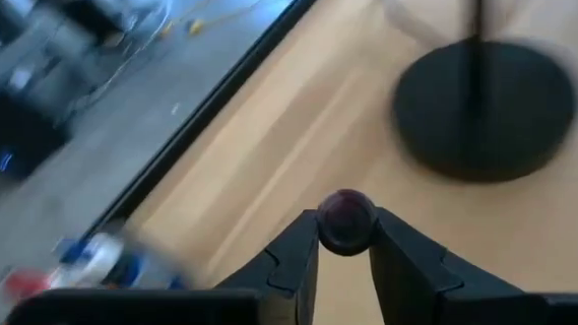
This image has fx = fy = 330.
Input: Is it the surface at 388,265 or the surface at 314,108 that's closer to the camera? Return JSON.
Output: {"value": "surface at 388,265"}
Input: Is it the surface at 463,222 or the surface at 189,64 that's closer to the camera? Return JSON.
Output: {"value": "surface at 463,222"}
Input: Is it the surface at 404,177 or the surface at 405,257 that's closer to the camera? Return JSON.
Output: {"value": "surface at 405,257"}
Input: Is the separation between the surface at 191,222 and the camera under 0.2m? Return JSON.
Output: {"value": false}
